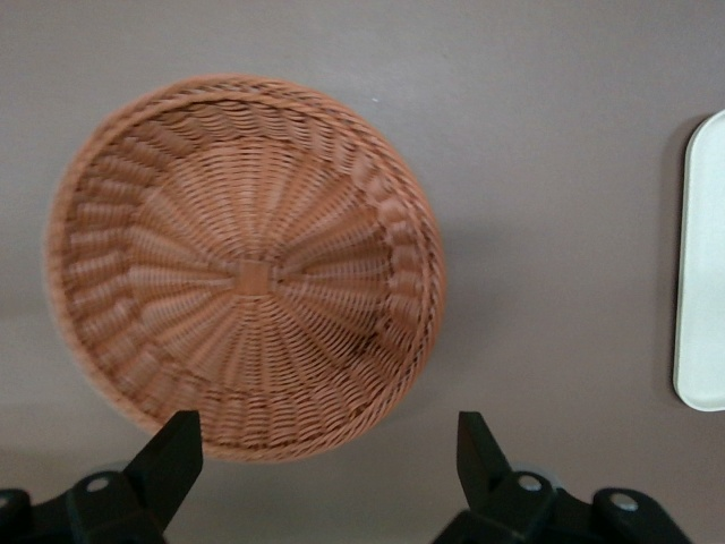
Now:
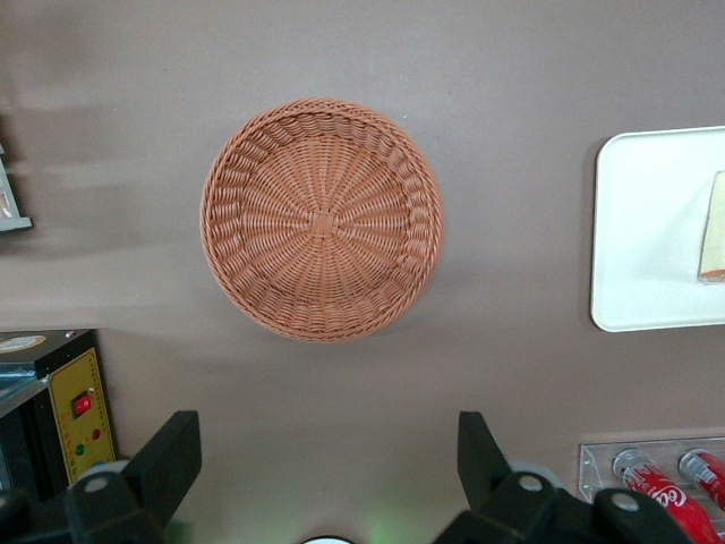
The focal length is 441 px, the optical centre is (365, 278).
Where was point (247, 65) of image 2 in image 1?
[111, 27]
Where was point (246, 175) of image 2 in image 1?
[125, 207]
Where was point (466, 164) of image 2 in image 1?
[477, 171]
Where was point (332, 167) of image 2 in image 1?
[262, 187]
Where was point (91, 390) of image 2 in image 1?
out of view
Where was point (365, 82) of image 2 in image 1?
[307, 45]
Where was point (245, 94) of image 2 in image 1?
[114, 77]
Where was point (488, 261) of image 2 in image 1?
[517, 316]
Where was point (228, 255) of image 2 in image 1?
[106, 336]
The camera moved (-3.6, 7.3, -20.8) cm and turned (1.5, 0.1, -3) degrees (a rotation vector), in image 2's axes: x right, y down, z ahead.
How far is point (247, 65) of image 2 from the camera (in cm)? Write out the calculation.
Same point in image 1: (111, 27)
Lens distortion: small
Corrected for the turn = (111, 27) rotated by (-1.5, -0.1, 3) degrees = (127, 29)
Parallax in x = 127 - 247 = -120 px
Pixels from centre = 127 - 365 = -238 px
Depth = (focal length * move right - pixels from centre * move ahead) / parallax = (441 * (-3.6) - (-238) * (-20.8)) / (-120) = (-1587.6 - 4950.4) / (-120) = -6538 / (-120) = 54.5 cm
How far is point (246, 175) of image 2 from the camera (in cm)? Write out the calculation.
Same point in image 1: (125, 207)
Lens distortion: small
Corrected for the turn = (125, 207) rotated by (-1.5, -0.1, 3) degrees = (129, 206)
Parallax in x = 129 - 246 = -117 px
Pixels from centre = 129 - 365 = -236 px
Depth = (focal length * move right - pixels from centre * move ahead) / parallax = (441 * (-3.6) - (-236) * (-20.8)) / (-117) = (-1587.6 - 4908.8) / (-117) = -6496.4 / (-117) = 55.5 cm
